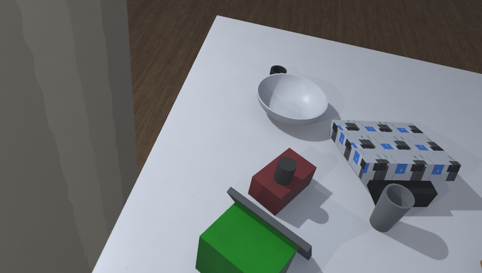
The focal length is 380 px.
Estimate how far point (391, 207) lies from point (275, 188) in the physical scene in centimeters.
17.9 cm
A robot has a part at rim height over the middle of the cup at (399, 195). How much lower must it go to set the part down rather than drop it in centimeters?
7.2 cm
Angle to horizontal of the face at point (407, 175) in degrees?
73 degrees
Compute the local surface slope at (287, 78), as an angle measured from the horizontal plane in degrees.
68 degrees
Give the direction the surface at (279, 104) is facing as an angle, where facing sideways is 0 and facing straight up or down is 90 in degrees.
90 degrees
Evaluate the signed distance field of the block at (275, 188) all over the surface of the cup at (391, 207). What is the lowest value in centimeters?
11.1 cm
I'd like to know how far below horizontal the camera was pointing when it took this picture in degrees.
44 degrees
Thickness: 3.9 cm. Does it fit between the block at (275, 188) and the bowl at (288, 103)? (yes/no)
yes
